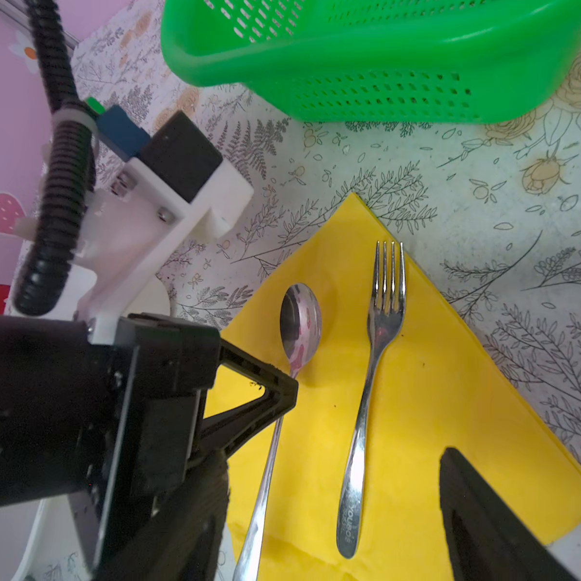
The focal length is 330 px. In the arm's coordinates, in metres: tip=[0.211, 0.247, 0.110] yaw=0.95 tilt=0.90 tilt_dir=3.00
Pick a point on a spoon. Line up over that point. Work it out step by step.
Spoon: at (301, 319)
Spot straight below the gripper: (418, 433)
Error right in the image ≈ -0.053 m
Error up in the image ≈ 0.057 m
Image right, in the arm's axes = (cos(yaw), sin(yaw)) = (cos(0.95), sin(0.95)) = (0.582, 0.813)
Image up, in the arm's axes = (-sin(yaw), cos(yaw)) = (-0.813, 0.582)
Move = error right * image right + error up * image up = -0.053 * (0.582, 0.813) + 0.057 * (-0.813, 0.582) = (-0.077, -0.010) m
Target = tip + move = (0.211, 0.247) + (-0.077, -0.010) = (0.134, 0.237) m
Length of the move = sqrt((-0.077)^2 + (-0.010)^2) = 0.078 m
Lined up already (within 0.02 m)? 0.078 >= 0.02, so no
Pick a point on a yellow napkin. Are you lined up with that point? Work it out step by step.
Yellow napkin: at (443, 400)
Spot straight below the gripper: (418, 433)
Error right in the image ≈ 0.015 m
Error up in the image ≈ 0.015 m
Image right, in the arm's axes = (cos(yaw), sin(yaw)) = (cos(0.95), sin(0.95)) = (0.582, 0.813)
Image up, in the arm's axes = (-sin(yaw), cos(yaw)) = (-0.813, 0.582)
Move = error right * image right + error up * image up = 0.015 * (0.582, 0.813) + 0.015 * (-0.813, 0.582) = (-0.003, 0.021) m
Target = tip + move = (0.211, 0.247) + (-0.003, 0.021) = (0.208, 0.268) m
Length of the move = sqrt((-0.003)^2 + 0.021^2) = 0.021 m
Lined up (within 0.02 m)? 0.021 >= 0.02, so no
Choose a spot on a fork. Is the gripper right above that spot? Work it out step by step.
Fork: at (389, 303)
Spot straight below the gripper: (418, 433)
Error right in the image ≈ -0.012 m
Error up in the image ≈ 0.066 m
Image right, in the arm's axes = (cos(yaw), sin(yaw)) = (cos(0.95), sin(0.95)) = (0.582, 0.813)
Image up, in the arm's axes = (-sin(yaw), cos(yaw)) = (-0.813, 0.582)
Move = error right * image right + error up * image up = -0.012 * (0.582, 0.813) + 0.066 * (-0.813, 0.582) = (-0.061, 0.029) m
Target = tip + move = (0.211, 0.247) + (-0.061, 0.029) = (0.150, 0.276) m
Length of the move = sqrt((-0.061)^2 + 0.029^2) = 0.068 m
Lined up (within 0.02 m)? 0.068 >= 0.02, so no
